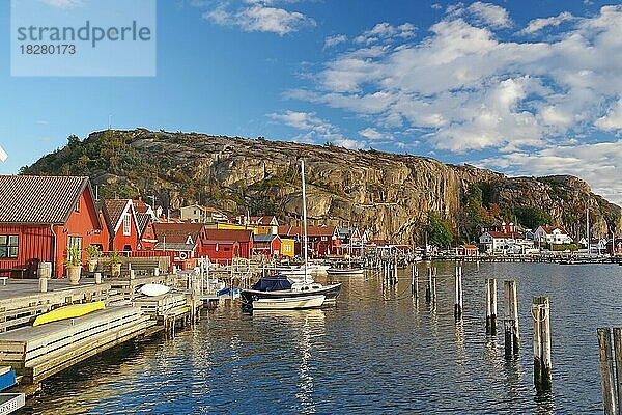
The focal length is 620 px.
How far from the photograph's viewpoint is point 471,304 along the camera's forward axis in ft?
169

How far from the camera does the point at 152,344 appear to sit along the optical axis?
3047 centimetres

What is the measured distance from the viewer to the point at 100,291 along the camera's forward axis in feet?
103

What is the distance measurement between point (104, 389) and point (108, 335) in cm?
541

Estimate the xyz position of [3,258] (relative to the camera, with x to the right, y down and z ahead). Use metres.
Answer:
(-20.01, 3.34, 40.12)

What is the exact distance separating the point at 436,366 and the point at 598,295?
41196 mm

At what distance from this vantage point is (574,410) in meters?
20.2

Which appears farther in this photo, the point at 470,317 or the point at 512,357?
the point at 470,317

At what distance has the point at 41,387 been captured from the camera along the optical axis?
65.8 feet

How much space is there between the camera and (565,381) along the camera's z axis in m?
23.9

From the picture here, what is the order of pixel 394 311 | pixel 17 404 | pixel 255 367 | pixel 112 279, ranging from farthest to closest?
pixel 394 311 → pixel 112 279 → pixel 255 367 → pixel 17 404

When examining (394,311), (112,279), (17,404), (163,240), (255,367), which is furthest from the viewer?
(163,240)

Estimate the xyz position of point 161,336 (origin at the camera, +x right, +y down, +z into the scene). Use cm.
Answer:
(-801, 690, 3294)

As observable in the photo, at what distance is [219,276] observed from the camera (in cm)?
6688

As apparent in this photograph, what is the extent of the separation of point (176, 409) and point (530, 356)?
54.6ft

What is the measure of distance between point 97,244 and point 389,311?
2333 cm

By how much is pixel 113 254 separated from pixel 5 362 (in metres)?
26.9

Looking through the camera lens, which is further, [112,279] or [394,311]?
[394,311]

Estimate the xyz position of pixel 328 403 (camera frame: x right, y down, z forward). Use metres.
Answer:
(0.58, 6.58, 20.77)

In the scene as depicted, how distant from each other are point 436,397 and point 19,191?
33179 millimetres

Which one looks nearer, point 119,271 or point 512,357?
point 512,357

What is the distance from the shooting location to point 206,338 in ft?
109

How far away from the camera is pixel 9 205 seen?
40.7 m
